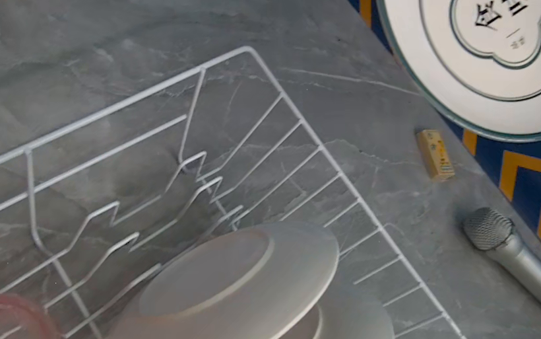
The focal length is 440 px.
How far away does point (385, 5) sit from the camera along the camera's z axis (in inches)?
10.82

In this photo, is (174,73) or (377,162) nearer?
(174,73)

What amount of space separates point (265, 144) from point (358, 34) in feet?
0.837

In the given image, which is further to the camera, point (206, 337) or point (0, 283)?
point (0, 283)

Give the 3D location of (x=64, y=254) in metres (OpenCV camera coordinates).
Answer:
(-0.170, 0.065, 0.348)

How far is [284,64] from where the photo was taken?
0.555 m

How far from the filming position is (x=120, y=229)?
1.240ft

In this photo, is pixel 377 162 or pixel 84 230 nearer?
pixel 84 230

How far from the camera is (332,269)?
26.7cm

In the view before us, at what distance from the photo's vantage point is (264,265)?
276 millimetres

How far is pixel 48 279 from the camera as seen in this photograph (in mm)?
334

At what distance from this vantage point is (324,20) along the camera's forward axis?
62.5cm

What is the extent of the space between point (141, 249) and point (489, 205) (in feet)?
1.538

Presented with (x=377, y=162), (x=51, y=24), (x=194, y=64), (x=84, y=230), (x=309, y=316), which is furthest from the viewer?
(x=377, y=162)

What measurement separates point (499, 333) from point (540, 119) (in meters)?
0.319

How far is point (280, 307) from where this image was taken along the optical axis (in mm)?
243

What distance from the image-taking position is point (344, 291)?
0.326 metres

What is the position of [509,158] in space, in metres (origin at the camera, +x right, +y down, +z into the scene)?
(0.342, -0.014, 0.689)

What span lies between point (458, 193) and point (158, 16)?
43.0 centimetres

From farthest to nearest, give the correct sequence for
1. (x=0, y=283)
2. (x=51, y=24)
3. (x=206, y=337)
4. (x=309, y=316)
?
1. (x=51, y=24)
2. (x=0, y=283)
3. (x=309, y=316)
4. (x=206, y=337)

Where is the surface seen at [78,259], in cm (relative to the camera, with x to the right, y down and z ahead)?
(-16.0, 6.9, 35.1)

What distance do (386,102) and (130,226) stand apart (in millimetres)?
382

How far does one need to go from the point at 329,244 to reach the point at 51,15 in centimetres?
35.0
